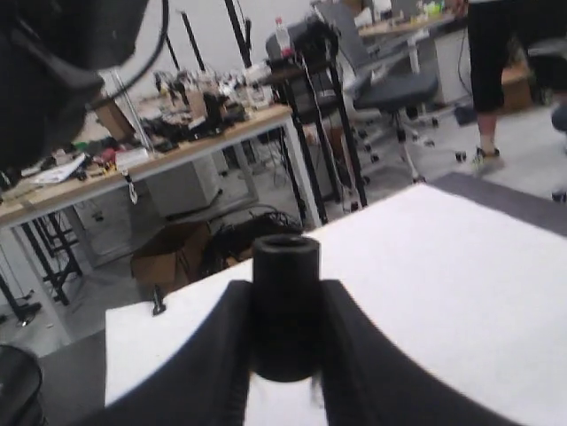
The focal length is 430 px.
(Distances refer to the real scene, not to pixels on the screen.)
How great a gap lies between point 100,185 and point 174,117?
729 mm

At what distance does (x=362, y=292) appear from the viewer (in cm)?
57.8

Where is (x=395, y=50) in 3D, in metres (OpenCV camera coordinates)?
(0.706, -0.903, 2.780)

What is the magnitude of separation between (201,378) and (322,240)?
671 mm

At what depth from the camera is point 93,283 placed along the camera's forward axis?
8.269 feet

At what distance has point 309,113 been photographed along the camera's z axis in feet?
6.99

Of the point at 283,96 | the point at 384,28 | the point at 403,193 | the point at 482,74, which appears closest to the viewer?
the point at 403,193

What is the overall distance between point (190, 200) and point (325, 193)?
3.259 feet

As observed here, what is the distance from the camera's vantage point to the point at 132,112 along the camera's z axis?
1988 millimetres

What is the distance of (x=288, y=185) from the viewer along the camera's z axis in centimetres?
309.0

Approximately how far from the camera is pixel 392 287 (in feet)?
1.86

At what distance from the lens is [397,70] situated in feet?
10.73

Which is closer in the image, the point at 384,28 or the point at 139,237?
the point at 139,237

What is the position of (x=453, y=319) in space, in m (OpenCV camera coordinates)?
(0.188, 0.142, 0.488)

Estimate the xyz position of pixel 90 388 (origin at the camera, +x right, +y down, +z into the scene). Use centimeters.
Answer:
(-24.6, 24.9, 55.7)

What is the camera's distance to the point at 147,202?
11.197ft

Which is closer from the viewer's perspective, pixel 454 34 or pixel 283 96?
pixel 283 96

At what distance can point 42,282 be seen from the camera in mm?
1818

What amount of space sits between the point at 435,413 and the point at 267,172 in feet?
11.20

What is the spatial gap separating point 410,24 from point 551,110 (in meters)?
1.18

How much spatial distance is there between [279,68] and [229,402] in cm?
214.2

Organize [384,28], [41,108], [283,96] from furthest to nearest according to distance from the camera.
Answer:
[384,28]
[283,96]
[41,108]

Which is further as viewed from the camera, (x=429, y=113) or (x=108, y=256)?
(x=429, y=113)
